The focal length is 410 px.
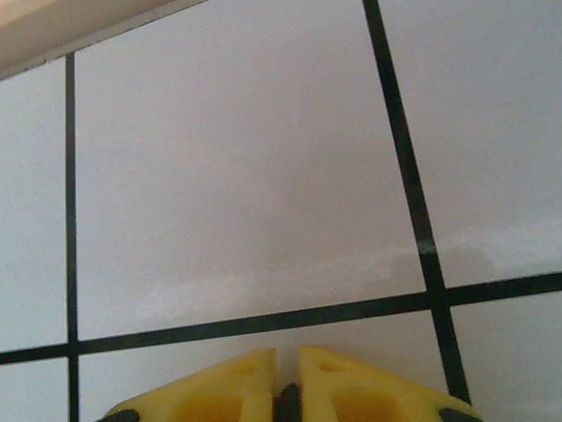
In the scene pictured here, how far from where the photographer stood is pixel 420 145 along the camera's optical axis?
97mm

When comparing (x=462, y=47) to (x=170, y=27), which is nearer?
(x=462, y=47)

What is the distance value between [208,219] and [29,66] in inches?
3.82

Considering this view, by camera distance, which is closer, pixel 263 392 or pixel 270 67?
pixel 263 392

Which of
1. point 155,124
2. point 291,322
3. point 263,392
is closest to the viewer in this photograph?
point 263,392

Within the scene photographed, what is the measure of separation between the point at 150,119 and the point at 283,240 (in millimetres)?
57

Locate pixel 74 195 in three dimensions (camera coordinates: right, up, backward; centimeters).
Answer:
(-6.5, 0.5, -12.7)

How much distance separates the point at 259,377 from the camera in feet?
0.243

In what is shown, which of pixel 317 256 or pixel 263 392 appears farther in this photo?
pixel 317 256

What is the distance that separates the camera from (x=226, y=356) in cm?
10.1

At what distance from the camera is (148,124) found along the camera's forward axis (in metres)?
0.124

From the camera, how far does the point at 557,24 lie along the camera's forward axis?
0.094m

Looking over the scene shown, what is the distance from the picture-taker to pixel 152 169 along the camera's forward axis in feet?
0.393

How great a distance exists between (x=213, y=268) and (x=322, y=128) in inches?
1.82

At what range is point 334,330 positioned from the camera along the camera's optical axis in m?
0.095

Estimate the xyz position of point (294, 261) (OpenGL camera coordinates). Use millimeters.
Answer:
(3, -13, -101)

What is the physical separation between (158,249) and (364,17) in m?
0.084

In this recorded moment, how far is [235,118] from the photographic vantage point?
115 millimetres

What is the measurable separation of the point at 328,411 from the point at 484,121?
0.236ft

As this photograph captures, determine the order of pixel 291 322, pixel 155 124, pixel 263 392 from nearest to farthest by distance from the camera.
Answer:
pixel 263 392 → pixel 291 322 → pixel 155 124

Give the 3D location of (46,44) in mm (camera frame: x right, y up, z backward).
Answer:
(-84, 60, -146)

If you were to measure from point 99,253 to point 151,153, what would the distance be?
3.3 cm

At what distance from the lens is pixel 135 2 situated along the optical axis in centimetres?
13.5
